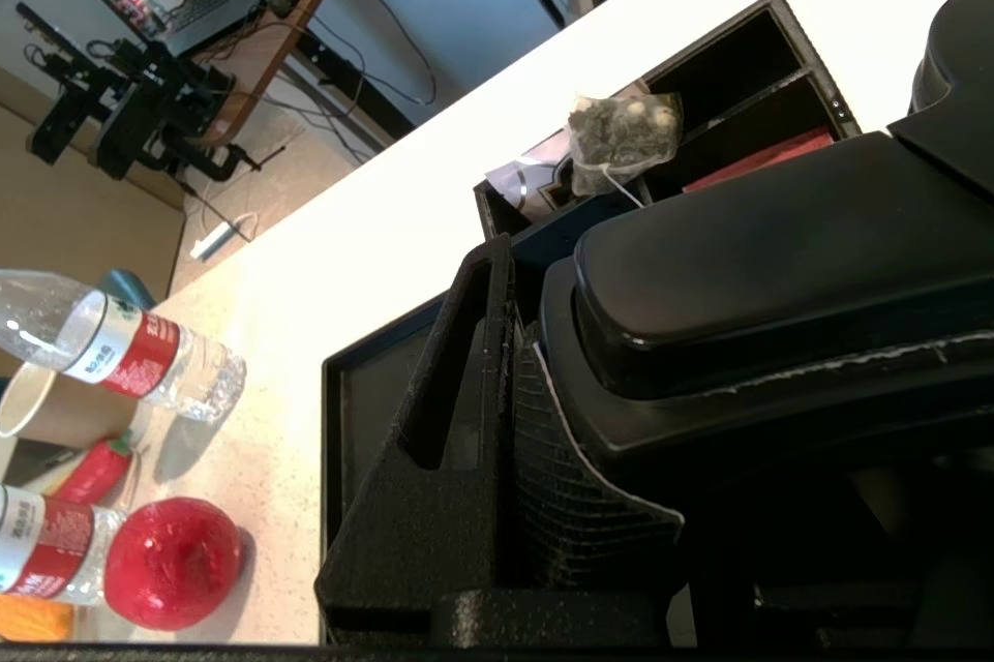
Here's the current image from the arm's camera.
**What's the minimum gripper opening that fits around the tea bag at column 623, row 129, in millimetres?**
46 millimetres.

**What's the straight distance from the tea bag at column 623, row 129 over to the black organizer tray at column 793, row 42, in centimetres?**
7.5 centimetres.

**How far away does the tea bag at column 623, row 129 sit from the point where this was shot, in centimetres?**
28.2 centimetres.

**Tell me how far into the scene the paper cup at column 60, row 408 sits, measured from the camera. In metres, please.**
0.540 metres.

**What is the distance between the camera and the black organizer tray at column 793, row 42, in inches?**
10.5 inches.

